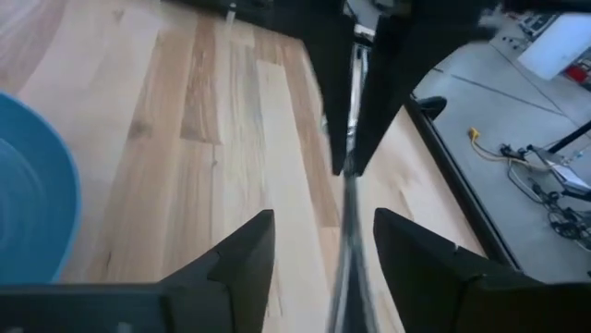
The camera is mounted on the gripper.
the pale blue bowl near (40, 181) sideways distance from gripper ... 7.2 inches left
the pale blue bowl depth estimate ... 7.8 inches
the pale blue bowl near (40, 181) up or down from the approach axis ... down
